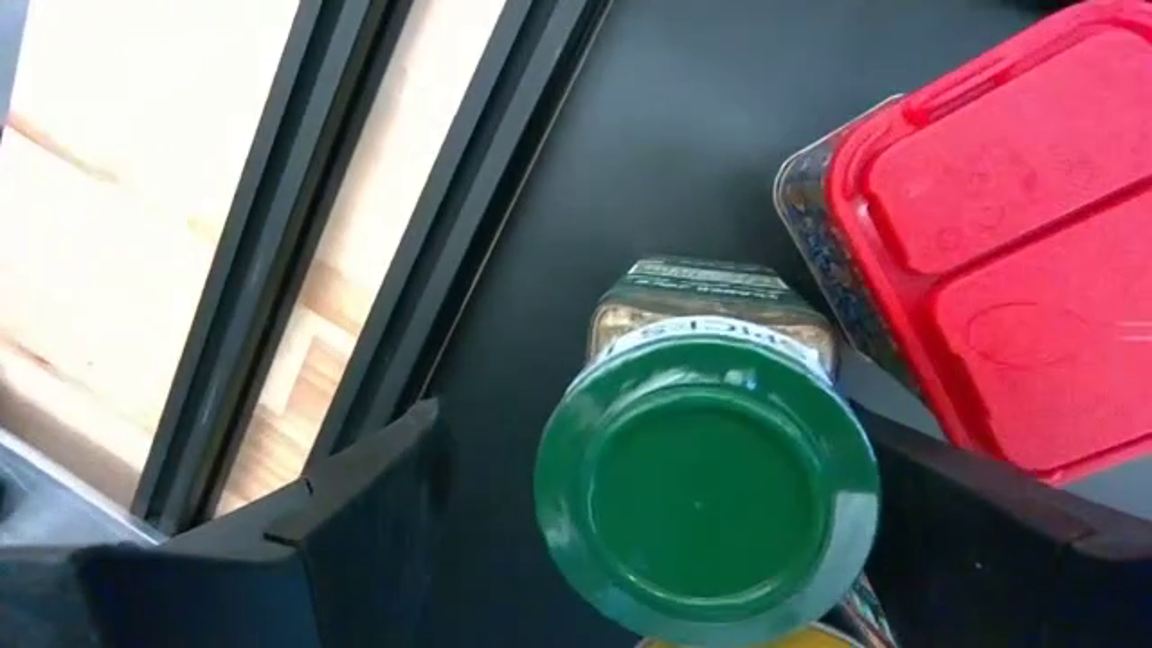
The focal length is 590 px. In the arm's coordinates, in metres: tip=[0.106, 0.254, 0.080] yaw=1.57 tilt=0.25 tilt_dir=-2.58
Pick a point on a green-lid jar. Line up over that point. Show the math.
Green-lid jar: pixel (708, 486)
Spot straight below the gripper: (635, 431)
Offset right in the picture: about 0.011 m
Offset up in the picture: about 0.004 m
Picture right, in the arm's axes = (cos(yaw), sin(yaw)) = (cos(1.57), sin(1.57)) = (0.001, 1.000)
Picture up, in the arm's axes = (-sin(yaw), cos(yaw)) = (-1.000, 0.001)
Move = offset right * picture right + offset up * picture up = 0.011 * (0.001, 1.000) + 0.004 * (-1.000, 0.001) = (-0.004, 0.011) m
Target = tip + move = (0.106, 0.254) + (-0.004, 0.011) = (0.102, 0.265) m
Distance to move = sqrt((-0.004)^2 + 0.011^2) = 0.012 m
Lined up before the move (within 0.02 m)? 0.012 < 0.02, so yes
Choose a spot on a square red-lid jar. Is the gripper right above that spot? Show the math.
Square red-lid jar: pixel (1008, 234)
Spot straight below the gripper: (635, 431)
Offset right in the picture: about 0.056 m
Offset up in the picture: about 0.036 m
Picture right, in the arm's axes = (cos(yaw), sin(yaw)) = (cos(1.57), sin(1.57)) = (0.001, 1.000)
Picture up, in the arm's axes = (-sin(yaw), cos(yaw)) = (-1.000, 0.001)
Move = offset right * picture right + offset up * picture up = 0.056 * (0.001, 1.000) + 0.036 * (-1.000, 0.001) = (-0.036, 0.056) m
Target = tip + move = (0.106, 0.254) + (-0.036, 0.056) = (0.070, 0.310) m
Distance to move = sqrt((-0.036)^2 + 0.056^2) = 0.067 m
Lined up (within 0.02 m)? 0.067 >= 0.02, so no
